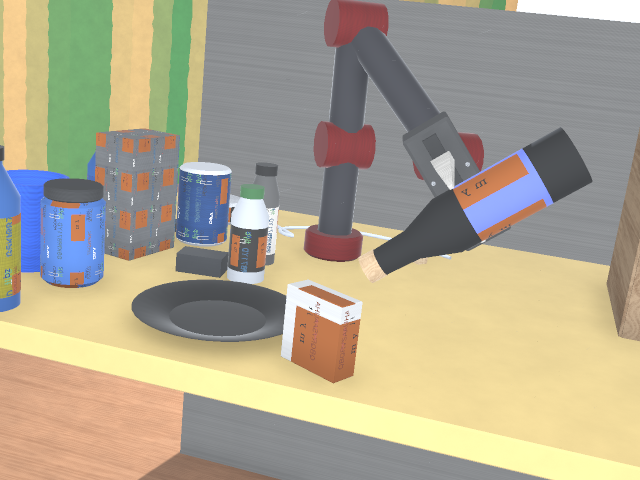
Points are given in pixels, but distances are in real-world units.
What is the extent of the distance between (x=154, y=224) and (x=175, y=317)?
243 millimetres

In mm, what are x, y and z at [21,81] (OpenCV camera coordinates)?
(-1513, -803, 3886)

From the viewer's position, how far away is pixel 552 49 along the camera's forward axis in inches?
51.15

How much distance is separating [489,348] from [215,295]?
1.033ft

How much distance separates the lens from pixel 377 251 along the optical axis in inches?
30.10

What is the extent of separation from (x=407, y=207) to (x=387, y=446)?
496 millimetres

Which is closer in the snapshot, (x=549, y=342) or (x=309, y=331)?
(x=309, y=331)

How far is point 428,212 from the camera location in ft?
2.431

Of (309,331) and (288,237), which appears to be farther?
(288,237)

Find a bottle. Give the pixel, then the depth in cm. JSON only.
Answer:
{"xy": [248, 236], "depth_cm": 94.3}

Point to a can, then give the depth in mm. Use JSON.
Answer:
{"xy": [203, 203], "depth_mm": 1076}

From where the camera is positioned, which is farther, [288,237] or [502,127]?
[502,127]

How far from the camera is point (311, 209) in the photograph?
4.876ft

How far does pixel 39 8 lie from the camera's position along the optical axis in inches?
150.69

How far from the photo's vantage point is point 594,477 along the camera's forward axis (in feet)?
2.084

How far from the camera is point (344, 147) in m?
1.054

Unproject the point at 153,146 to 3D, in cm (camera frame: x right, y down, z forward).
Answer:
(-21.6, -12.1, 99.3)

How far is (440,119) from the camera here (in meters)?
0.838

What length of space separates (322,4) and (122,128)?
2.992 metres
